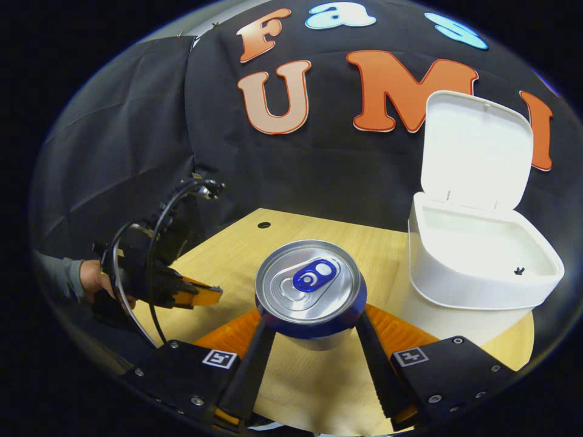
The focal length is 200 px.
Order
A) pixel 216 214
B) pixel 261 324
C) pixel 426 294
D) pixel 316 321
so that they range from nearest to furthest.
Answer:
pixel 316 321 → pixel 261 324 → pixel 426 294 → pixel 216 214

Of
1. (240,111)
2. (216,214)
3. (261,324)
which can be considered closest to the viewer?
(261,324)

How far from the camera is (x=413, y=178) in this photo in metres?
0.455

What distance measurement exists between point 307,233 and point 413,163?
41.4 centimetres

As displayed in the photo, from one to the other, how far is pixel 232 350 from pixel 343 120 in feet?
1.888

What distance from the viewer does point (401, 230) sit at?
578 mm

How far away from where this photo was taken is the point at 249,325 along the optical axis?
108 mm

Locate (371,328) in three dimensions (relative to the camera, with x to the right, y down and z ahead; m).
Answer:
(0.048, 0.078, 0.095)

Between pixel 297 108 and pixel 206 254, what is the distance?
0.591m

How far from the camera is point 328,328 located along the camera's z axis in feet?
0.287

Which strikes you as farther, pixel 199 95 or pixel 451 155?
pixel 199 95

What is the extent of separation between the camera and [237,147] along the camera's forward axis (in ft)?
2.347

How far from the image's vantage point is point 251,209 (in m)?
0.866

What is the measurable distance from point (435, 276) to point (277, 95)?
656 millimetres

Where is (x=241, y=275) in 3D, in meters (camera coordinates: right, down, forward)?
(-0.136, 0.171, 0.486)

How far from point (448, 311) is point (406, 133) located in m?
0.469

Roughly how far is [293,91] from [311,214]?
1.677 feet

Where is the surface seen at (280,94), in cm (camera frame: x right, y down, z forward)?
(-4.7, -44.6, 49.8)

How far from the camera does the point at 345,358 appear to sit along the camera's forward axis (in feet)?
0.798

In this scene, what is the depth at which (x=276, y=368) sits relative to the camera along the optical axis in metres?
0.241

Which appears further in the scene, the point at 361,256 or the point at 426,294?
the point at 361,256

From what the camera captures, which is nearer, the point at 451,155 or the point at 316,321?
the point at 316,321

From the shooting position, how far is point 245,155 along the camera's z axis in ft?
2.406
